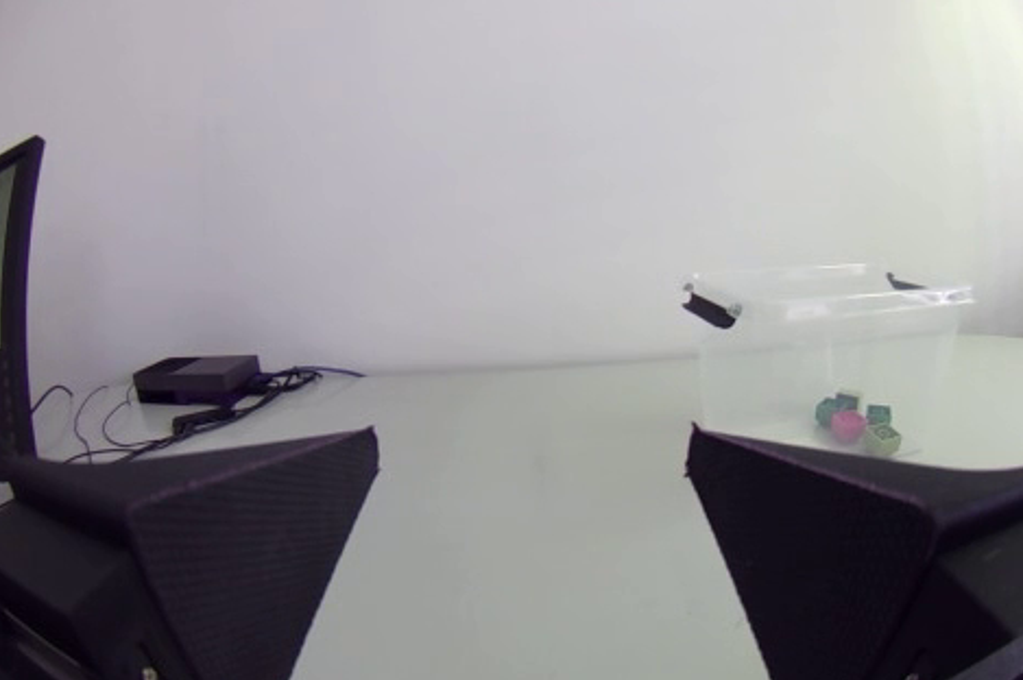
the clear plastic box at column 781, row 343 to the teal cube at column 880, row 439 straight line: 19 cm
